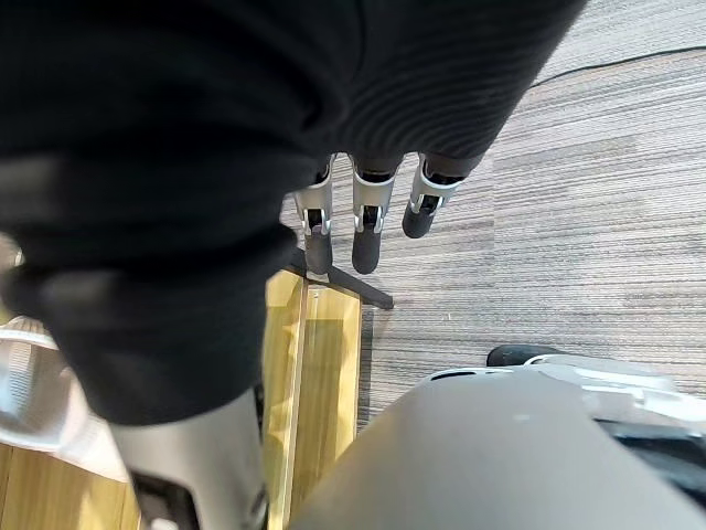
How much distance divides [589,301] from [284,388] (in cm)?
43.0

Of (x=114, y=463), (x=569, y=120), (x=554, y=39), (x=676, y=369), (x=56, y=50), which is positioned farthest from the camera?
(x=569, y=120)

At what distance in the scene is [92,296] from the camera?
43mm

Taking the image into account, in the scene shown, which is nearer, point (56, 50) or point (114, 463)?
point (56, 50)

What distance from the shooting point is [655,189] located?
0.451 m

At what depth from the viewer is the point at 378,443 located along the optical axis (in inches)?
2.92

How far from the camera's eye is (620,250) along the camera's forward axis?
1.502 ft

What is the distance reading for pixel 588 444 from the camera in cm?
7.0

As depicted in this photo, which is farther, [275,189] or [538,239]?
[538,239]

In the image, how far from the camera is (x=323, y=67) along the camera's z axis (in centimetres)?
4.5

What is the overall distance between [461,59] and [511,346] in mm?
515

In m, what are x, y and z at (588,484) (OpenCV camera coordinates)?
(0.060, 0.050, 0.081)

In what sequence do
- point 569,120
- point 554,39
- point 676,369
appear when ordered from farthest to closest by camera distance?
point 569,120
point 676,369
point 554,39

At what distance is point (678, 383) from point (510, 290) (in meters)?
0.222

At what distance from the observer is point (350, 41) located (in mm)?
45

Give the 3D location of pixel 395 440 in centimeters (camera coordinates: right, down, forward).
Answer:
(1.0, 3.3, 6.8)

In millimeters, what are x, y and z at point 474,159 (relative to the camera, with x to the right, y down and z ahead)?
(40, -36, 101)

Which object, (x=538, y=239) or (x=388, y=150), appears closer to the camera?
(x=388, y=150)

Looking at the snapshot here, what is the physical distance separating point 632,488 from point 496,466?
3.5 cm

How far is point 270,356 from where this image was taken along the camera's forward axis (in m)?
0.403

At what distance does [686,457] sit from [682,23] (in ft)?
2.247

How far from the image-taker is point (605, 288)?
1.502 ft

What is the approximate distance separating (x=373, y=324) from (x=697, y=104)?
1.860ft
